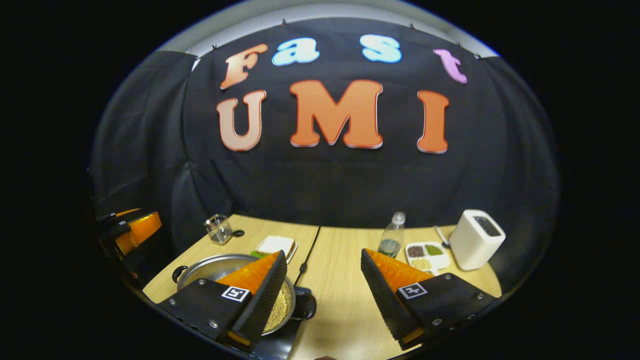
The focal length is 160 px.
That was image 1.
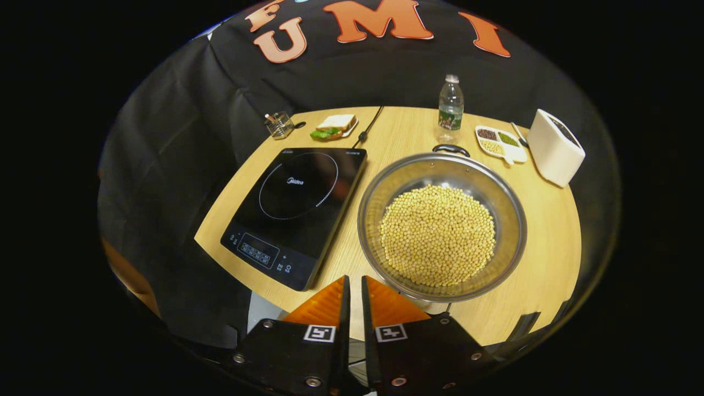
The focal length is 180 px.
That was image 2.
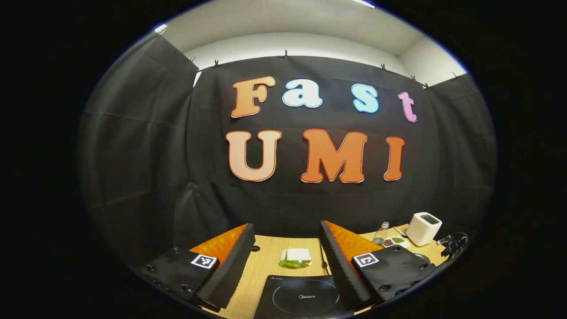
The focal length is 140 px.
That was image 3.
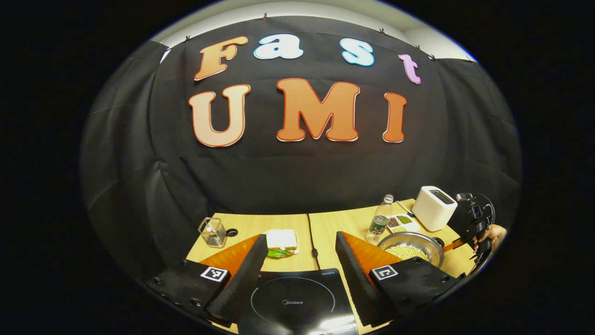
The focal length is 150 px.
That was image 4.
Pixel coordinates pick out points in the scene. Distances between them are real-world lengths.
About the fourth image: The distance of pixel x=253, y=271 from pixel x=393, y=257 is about 112 mm.
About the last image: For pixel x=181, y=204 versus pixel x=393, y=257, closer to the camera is pixel x=393, y=257.
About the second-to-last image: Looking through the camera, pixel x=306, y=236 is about 672 mm away.
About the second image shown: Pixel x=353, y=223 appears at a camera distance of 345 mm.
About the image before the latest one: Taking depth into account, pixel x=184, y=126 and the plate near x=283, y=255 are 857 mm apart.
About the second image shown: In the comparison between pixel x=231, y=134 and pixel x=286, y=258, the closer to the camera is pixel x=286, y=258.
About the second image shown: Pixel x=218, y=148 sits 731 mm from the camera.
